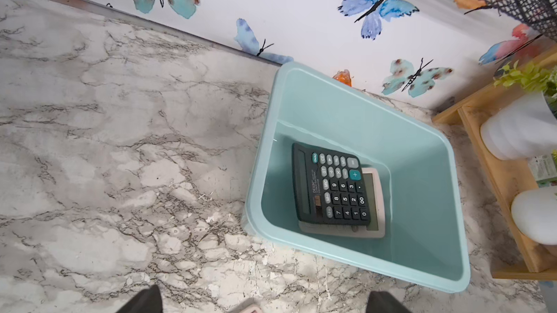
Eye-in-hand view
Question: depth from camera for the light teal storage box located at (x=319, y=112)
Report lengths in cm. No need to be exact. Just the number.
Answer: 35

Question: sideways move needed to align with the black calculator located at (x=328, y=186), in cm? No need to be exact. Just the number. Use signs: + is right.
Answer: +10

Question: gripper to the light teal storage box located at (x=319, y=112): go left or go right?
Answer: right

Question: Advance the TCP 20 cm along its approach direction: would it remain short of the black calculator located at (x=328, y=186)?
Answer: Yes

